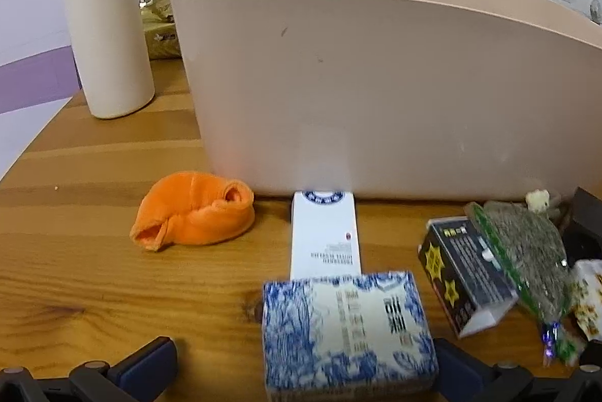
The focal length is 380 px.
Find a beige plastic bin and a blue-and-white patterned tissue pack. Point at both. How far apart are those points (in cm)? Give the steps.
Beige plastic bin: pixel (365, 76), depth: about 14.4 cm
Blue-and-white patterned tissue pack: pixel (348, 336), depth: about 13.6 cm
Offset across the image: about 10.4 cm
Depth offset = 14.4 - 13.6 = 0.8 cm
Distance = sqrt(offset across the image^2 + depth offset^2) = sqrt(10.4^2 + 0.8^2) = 10.4 cm
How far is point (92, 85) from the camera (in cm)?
26.4
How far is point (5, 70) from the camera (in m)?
0.469
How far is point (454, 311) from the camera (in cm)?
15.9
